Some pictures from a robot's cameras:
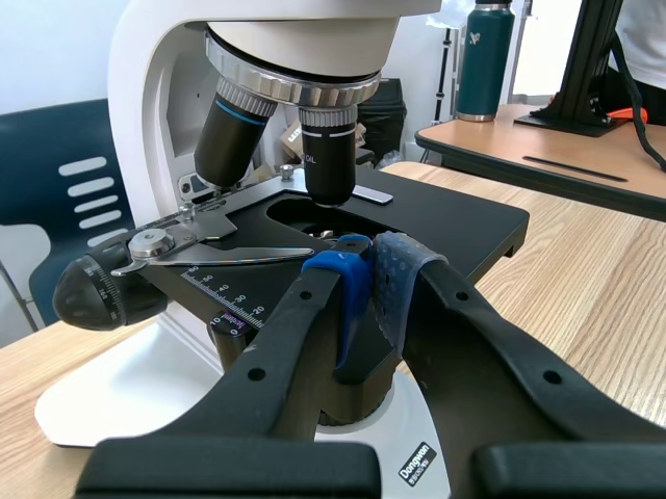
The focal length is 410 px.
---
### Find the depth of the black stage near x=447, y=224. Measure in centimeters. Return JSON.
{"answer_cm": 18.6}

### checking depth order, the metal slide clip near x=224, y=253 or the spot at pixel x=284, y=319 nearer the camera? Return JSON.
{"answer": "spot at pixel x=284, y=319"}

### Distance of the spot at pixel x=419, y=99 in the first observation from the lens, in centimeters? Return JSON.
{"answer_cm": 234.7}

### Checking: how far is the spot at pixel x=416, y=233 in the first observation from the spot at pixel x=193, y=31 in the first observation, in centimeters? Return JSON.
{"answer_cm": 12.3}

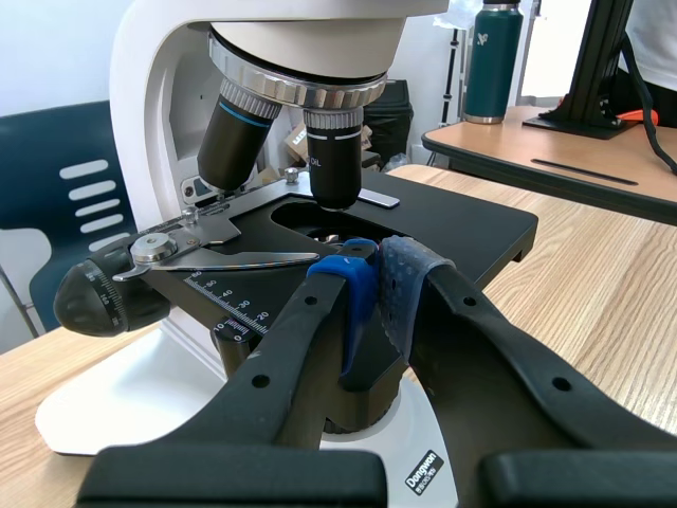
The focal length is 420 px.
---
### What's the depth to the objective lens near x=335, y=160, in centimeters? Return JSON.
{"answer_cm": 16.1}

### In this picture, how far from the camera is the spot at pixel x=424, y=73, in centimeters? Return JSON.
{"answer_cm": 226.9}

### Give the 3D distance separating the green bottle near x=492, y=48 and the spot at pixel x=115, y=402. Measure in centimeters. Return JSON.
{"answer_cm": 96.9}

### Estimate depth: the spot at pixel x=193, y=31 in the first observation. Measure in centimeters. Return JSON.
{"answer_cm": 16.0}

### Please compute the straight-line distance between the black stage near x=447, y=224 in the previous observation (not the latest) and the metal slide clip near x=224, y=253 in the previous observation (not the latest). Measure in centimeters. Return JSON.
{"answer_cm": 9.9}

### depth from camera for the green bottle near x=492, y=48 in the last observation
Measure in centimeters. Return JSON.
{"answer_cm": 90.0}

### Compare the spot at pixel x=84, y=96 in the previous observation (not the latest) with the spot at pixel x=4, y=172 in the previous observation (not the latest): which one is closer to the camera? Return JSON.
{"answer": "spot at pixel x=4, y=172 in the previous observation (not the latest)"}

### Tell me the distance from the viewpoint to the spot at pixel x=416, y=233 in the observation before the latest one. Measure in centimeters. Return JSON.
{"answer_cm": 18.0}

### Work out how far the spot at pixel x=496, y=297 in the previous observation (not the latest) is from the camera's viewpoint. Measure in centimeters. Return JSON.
{"answer_cm": 41.9}

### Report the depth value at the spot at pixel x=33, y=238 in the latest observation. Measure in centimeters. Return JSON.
{"answer_cm": 102.4}

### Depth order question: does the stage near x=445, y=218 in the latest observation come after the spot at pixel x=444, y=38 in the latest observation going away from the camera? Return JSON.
{"answer": false}

